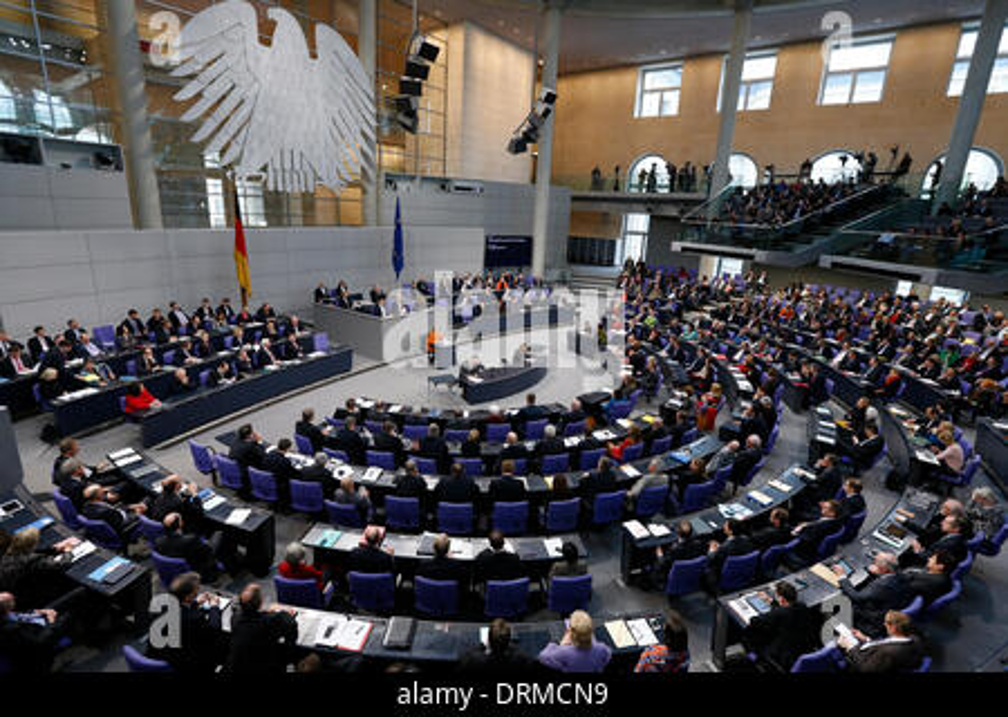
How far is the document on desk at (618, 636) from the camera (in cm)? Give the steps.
Endpoints: (612, 620), (627, 648)
Actual size ≈ 26.4 cm
Size in the image = √((627 − 612)² + (648 − 620)²) = 32 px
Focal length ≈ 530 px
Distance = focal length × actual size ÷ size in the image = 530 × 26.4 ÷ 32 = 437.2 cm
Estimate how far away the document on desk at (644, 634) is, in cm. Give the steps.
Endpoints: (635, 617), (646, 647)
Actual size ≈ 26.2 cm
Size in the image = √((646 − 635)² + (647 − 617)²) = 32 px
Distance = focal length × actual size ÷ size in the image = 530 × 26.2 ÷ 32 = 433.9 cm
